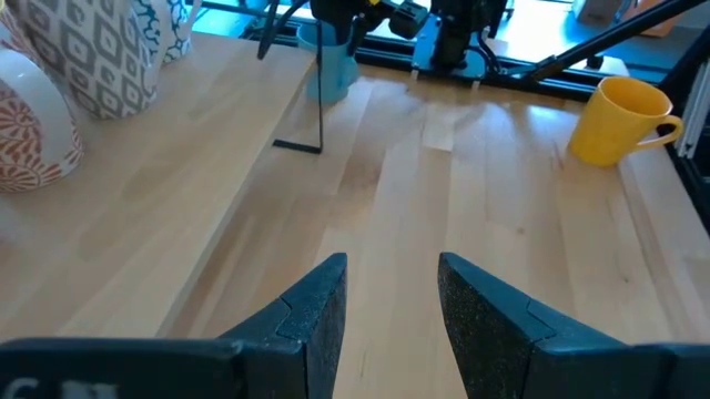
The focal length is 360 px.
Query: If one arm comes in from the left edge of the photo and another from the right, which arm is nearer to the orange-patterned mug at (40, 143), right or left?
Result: left
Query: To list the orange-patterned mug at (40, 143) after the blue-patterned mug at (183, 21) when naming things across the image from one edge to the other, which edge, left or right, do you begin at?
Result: right
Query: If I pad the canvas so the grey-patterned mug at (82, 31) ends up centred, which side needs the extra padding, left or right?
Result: left
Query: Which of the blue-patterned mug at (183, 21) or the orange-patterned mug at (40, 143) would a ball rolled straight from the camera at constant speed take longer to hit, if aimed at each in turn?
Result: the blue-patterned mug
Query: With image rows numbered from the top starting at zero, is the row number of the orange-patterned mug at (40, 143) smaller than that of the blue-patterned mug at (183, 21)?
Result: no
